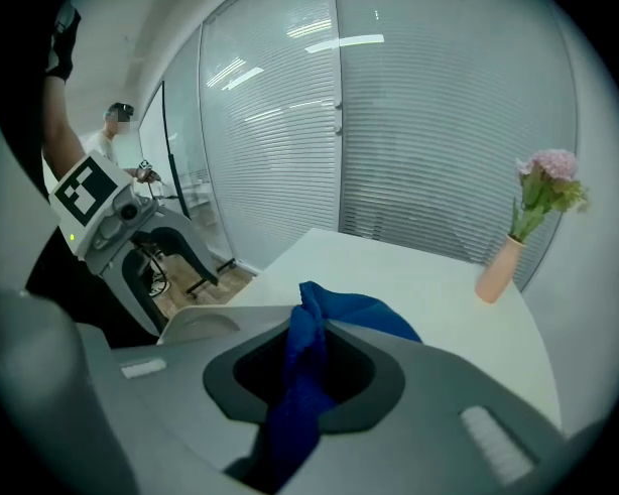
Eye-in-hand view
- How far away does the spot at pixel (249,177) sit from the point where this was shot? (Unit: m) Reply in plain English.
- The camera is separated from the spot at pixel (249,177) by 0.856 m.
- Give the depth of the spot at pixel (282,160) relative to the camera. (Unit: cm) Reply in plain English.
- Measured from the camera, the spot at pixel (282,160) is 69.9 cm away.
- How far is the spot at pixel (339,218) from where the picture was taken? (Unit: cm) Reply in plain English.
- In camera coordinates, the spot at pixel (339,218) has a depth of 69.6 cm.
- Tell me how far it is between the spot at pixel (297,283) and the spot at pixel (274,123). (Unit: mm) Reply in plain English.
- The distance separating the spot at pixel (297,283) and the spot at pixel (274,123) is roughly 764 mm.
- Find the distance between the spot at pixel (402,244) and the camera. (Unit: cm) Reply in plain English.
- From the lens, the spot at pixel (402,244) is about 62.9 cm away.
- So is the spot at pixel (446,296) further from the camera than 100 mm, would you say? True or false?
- true
